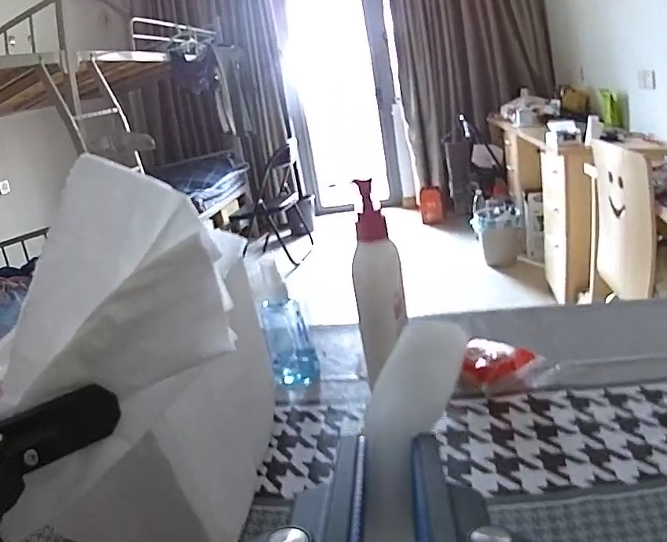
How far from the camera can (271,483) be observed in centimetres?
35.0

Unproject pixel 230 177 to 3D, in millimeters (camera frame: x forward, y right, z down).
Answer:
(3577, -788, -720)

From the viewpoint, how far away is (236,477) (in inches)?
12.33

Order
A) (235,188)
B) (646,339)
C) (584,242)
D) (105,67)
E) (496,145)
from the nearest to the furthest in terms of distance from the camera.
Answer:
(646,339), (584,242), (105,67), (496,145), (235,188)

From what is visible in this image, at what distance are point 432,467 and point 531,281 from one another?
245.5 centimetres

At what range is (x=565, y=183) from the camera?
165.8 cm

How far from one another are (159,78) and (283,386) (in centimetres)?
338.7

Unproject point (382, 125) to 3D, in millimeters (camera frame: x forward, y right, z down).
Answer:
(3822, 384, -1201)

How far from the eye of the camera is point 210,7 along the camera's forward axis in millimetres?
3515

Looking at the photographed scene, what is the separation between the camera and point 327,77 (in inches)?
148.18

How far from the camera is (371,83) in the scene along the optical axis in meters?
3.73

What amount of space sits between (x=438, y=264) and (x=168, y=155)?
8.617 feet

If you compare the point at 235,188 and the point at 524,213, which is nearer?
the point at 524,213

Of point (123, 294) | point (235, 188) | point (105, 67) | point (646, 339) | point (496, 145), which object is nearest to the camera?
point (123, 294)

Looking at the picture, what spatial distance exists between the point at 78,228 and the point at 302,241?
3410 mm

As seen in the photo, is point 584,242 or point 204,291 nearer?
point 204,291

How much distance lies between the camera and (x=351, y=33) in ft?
11.83

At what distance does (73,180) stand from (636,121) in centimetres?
251.4

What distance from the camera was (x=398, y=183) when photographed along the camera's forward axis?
3.98m

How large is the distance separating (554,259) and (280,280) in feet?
5.99

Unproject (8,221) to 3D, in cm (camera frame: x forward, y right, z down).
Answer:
(244.6, -199.3, -35.8)

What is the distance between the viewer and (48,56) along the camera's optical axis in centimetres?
161.9

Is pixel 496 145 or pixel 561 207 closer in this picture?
pixel 561 207
